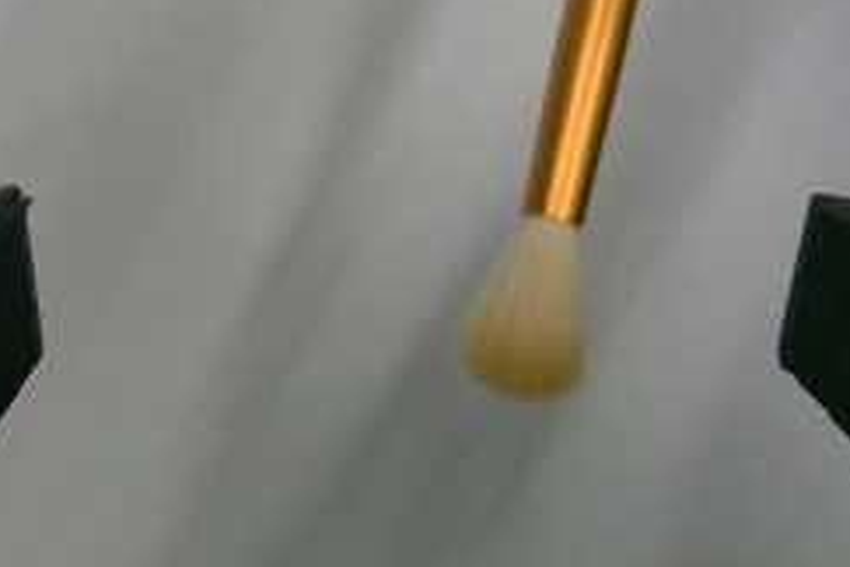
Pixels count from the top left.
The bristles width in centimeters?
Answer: 2.2
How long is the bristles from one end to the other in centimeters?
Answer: 3.5
